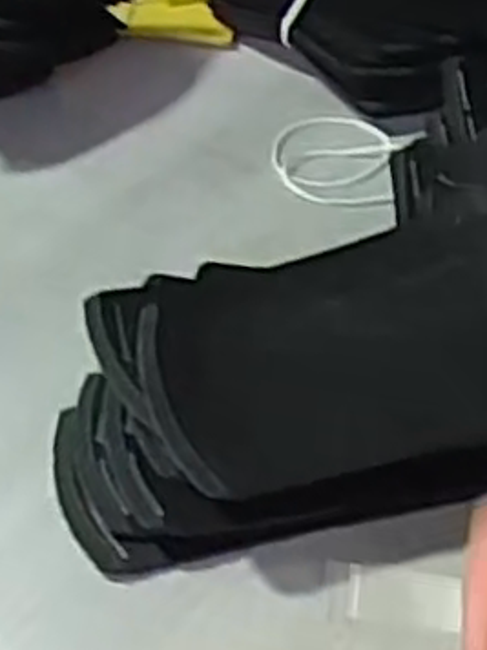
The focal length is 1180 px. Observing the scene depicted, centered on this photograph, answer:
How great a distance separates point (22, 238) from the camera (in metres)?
0.48

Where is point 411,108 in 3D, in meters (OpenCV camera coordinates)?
(0.072, -0.093, 0.499)

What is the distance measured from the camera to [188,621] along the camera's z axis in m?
0.33

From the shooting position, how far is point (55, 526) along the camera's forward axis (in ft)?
1.17

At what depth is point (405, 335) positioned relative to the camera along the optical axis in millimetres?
362

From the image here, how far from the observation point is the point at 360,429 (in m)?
0.34

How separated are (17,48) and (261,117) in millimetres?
113

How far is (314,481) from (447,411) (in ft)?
0.14

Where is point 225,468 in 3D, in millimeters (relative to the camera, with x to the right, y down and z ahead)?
(-5, 39, 332)

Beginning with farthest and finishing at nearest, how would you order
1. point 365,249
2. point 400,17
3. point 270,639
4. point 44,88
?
point 44,88 → point 400,17 → point 365,249 → point 270,639

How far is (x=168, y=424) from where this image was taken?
1.115 feet

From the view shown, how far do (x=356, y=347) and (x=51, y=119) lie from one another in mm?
253

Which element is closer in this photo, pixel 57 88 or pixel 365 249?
pixel 365 249

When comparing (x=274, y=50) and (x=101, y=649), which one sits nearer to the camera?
(x=101, y=649)

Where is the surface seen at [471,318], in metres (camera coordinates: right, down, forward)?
(0.070, -0.002, 0.361)

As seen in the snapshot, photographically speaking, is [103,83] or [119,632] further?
[103,83]

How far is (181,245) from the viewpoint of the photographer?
466 mm

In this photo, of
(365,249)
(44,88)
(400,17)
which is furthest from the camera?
(44,88)

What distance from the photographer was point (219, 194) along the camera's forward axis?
1.602 ft

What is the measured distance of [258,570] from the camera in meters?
0.34

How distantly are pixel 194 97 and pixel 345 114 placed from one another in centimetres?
7.6

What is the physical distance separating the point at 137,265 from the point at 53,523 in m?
0.13

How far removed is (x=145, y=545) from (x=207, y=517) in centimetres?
2.1
